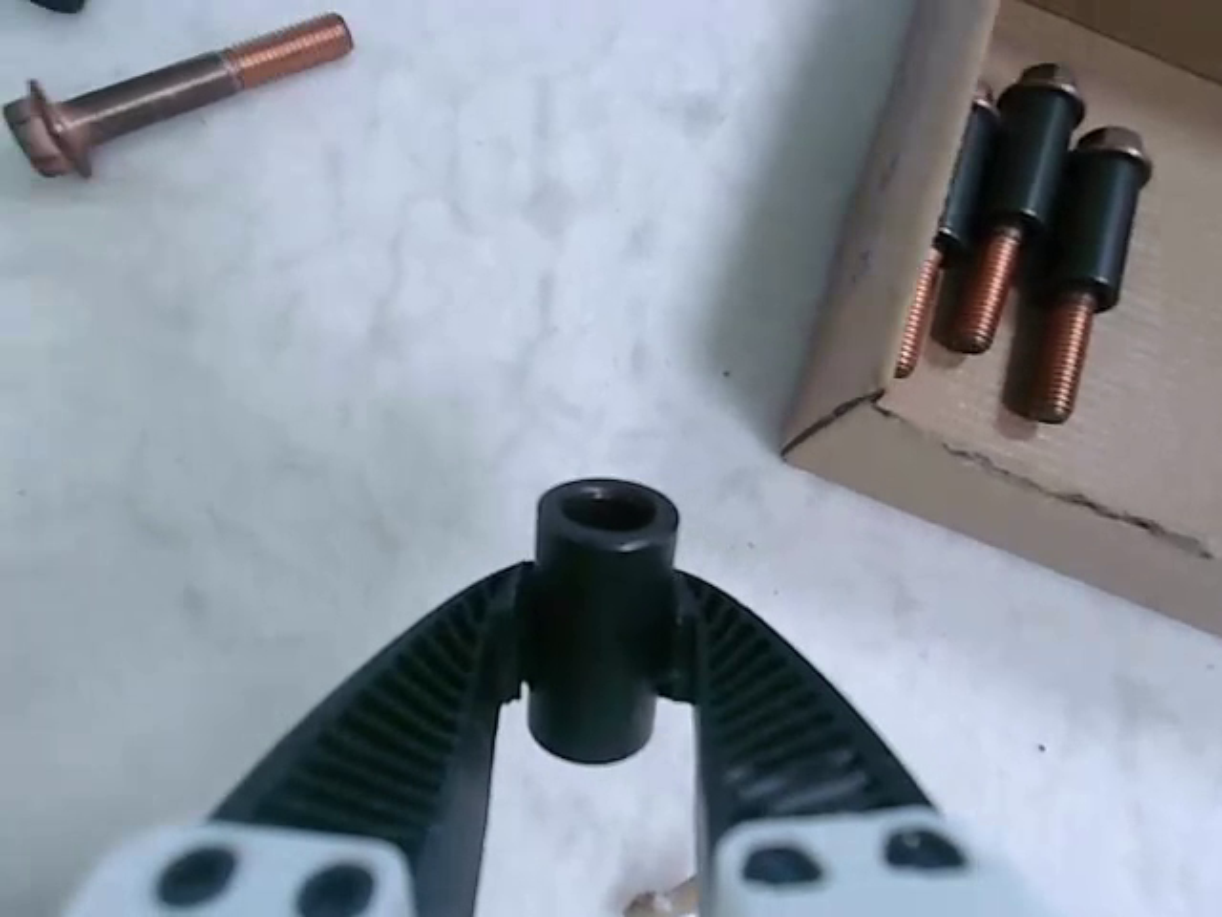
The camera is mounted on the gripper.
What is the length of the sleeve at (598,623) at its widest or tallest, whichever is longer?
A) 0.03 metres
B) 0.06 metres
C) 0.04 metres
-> C)
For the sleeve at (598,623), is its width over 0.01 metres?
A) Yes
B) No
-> A)
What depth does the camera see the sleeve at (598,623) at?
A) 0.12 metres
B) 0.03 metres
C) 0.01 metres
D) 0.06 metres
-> A)
